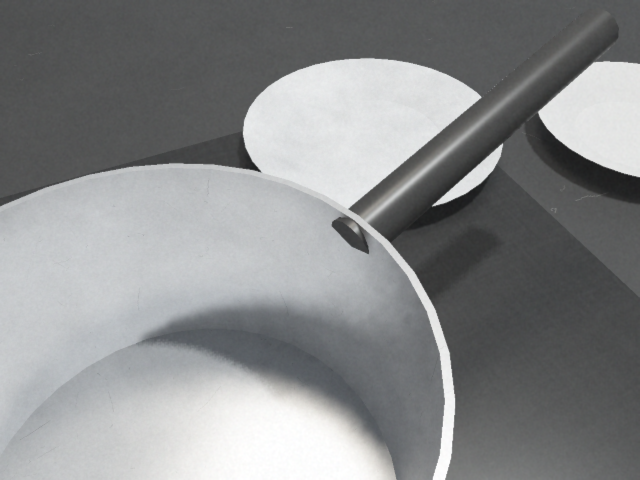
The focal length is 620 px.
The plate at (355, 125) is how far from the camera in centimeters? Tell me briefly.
46.9 cm, roughly.
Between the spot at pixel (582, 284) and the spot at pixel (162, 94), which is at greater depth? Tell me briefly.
I'd go with the spot at pixel (162, 94).
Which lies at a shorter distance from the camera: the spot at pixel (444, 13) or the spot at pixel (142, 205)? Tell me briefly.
Pretty sure it's the spot at pixel (142, 205).
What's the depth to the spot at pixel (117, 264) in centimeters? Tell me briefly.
Depth: 29.1 cm.
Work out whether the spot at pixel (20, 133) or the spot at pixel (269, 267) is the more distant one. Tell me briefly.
I'd go with the spot at pixel (20, 133).
